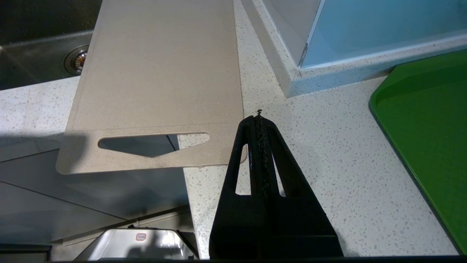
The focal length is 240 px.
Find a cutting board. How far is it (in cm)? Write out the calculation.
Location: (160, 72)
Edge pixels: (77, 87), (241, 87)
Span in the image = 241 - 77 = 164 px
Physical span: about 25.7 cm
Distance = focal length * physical span / span in the image = 240 * 25.7 / 164 = 37.6 cm
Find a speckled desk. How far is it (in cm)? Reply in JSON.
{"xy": [328, 164], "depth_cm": 31.6}
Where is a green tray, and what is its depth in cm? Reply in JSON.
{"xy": [430, 127], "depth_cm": 34.5}
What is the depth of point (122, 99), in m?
0.359
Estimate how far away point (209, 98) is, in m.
0.360
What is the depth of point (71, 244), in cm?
101.6
